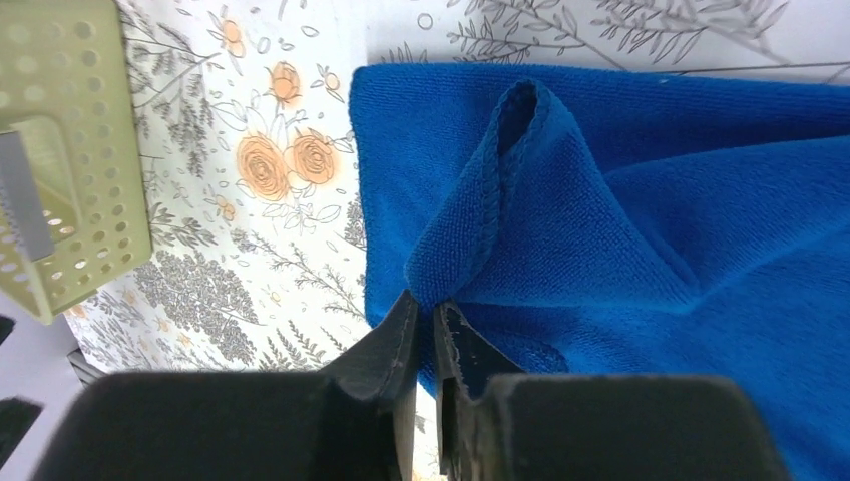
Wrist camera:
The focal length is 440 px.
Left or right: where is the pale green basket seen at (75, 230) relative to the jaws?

left

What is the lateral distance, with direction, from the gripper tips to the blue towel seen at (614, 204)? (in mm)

right 58

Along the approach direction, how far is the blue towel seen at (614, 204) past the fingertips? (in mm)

14

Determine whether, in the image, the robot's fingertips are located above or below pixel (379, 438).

above

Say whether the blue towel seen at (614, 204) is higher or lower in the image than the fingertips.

higher

